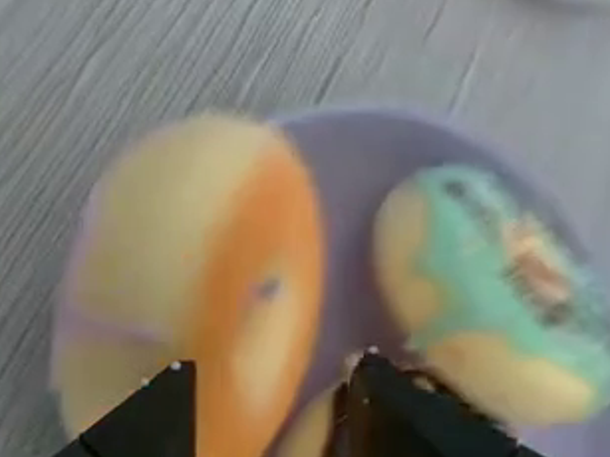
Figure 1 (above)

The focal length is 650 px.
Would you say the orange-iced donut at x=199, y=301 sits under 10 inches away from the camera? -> Yes.
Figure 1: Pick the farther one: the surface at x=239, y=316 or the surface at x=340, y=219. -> The surface at x=340, y=219 is the farther one.
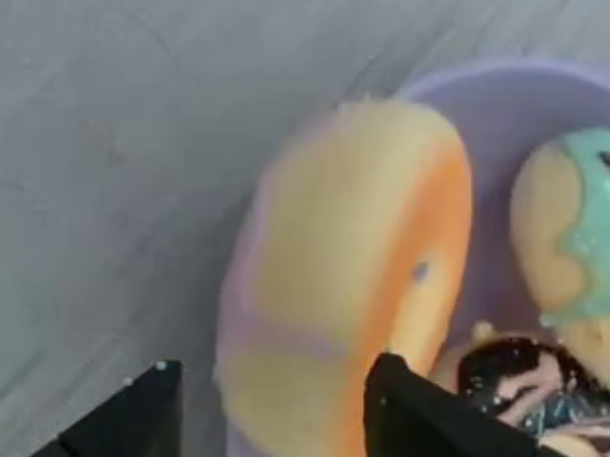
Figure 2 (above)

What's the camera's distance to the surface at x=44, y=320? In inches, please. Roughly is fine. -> That's 6 inches.
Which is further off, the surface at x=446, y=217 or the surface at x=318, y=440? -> That's the surface at x=446, y=217.
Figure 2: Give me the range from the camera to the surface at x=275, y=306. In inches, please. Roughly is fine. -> 5 inches.
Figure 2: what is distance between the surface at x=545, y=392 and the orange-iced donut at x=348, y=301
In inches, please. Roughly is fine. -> Around 3 inches.
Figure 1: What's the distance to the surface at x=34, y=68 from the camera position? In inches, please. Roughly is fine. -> Somewhere near 7 inches.
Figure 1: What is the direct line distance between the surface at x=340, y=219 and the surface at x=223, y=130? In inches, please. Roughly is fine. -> Straight line: 3 inches.
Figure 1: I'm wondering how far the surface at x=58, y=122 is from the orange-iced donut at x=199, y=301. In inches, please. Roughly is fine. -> That's roughly 3 inches.
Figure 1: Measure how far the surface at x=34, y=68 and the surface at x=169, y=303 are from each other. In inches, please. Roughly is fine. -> They're about 4 inches apart.
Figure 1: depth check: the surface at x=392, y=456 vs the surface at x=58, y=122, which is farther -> The surface at x=58, y=122 is further away.
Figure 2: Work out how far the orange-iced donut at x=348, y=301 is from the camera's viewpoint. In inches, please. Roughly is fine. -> Depth: 5 inches.
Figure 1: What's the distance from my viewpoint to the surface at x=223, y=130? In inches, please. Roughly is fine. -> 5 inches, roughly.
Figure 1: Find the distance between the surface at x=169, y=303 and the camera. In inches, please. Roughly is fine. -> It's 5 inches away.
